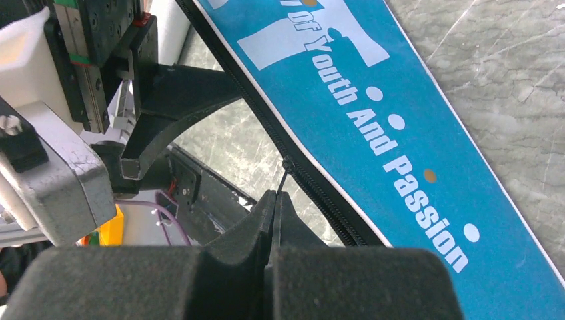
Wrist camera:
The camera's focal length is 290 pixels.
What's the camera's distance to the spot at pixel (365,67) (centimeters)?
20.5 centimeters

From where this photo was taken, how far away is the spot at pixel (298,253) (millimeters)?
33 millimeters

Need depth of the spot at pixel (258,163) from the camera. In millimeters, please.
388 millimeters

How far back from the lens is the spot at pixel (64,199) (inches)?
3.6 inches

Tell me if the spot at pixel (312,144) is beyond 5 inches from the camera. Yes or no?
yes

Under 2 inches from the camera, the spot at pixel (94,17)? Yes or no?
no

